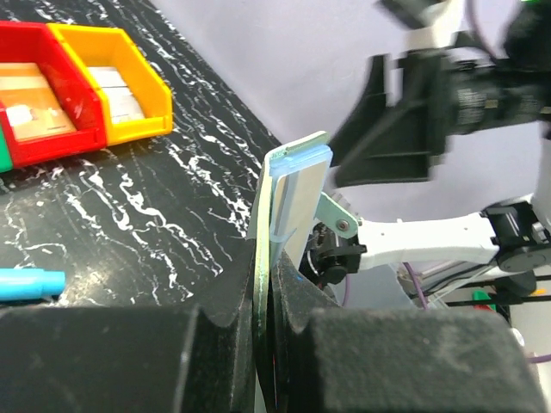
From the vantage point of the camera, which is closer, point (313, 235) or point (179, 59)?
point (313, 235)

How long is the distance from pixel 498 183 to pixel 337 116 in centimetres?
34.3

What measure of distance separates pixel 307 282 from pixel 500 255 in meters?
0.498

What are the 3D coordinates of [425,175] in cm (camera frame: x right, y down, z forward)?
(13.1, -2.9, 28.1)

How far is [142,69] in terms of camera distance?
544 millimetres

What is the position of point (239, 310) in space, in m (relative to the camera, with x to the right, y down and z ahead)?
(-0.007, 0.024, 0.079)

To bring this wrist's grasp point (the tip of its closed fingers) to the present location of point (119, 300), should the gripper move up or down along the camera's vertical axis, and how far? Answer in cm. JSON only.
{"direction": "down", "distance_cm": 9.4}

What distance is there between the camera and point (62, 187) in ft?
1.447

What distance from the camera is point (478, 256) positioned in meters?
0.488

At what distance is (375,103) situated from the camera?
1.061ft

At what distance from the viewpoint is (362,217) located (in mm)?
828

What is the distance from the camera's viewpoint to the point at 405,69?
0.262 metres

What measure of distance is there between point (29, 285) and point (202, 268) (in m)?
0.218

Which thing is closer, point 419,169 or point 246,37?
point 419,169

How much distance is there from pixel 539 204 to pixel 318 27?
49.3 cm

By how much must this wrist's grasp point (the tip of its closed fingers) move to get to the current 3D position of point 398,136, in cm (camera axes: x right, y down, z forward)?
(10.6, -7.7, 12.1)

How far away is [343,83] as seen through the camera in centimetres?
68.6

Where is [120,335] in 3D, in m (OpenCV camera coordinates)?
(-0.014, 0.012, 0.032)

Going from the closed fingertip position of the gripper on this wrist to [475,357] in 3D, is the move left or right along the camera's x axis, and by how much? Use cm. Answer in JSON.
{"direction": "right", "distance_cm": 2.1}

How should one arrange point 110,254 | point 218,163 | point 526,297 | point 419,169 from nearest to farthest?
point 419,169 < point 110,254 < point 218,163 < point 526,297

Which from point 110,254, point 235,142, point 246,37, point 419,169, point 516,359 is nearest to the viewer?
point 516,359

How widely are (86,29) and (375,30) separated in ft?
1.608

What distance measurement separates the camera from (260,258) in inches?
4.56

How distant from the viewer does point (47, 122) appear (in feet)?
1.511

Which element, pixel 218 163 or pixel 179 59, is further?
pixel 179 59

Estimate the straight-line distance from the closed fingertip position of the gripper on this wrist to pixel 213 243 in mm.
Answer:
399

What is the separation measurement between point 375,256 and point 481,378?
0.486 metres
